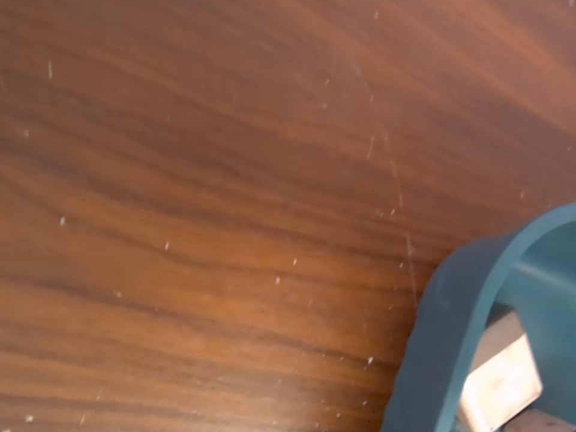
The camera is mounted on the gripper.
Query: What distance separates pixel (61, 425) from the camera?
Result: I'd estimate 0.157 meters.
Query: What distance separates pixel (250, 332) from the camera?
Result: I'd estimate 0.167 meters.
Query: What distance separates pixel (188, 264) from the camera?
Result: I'd estimate 0.164 meters.
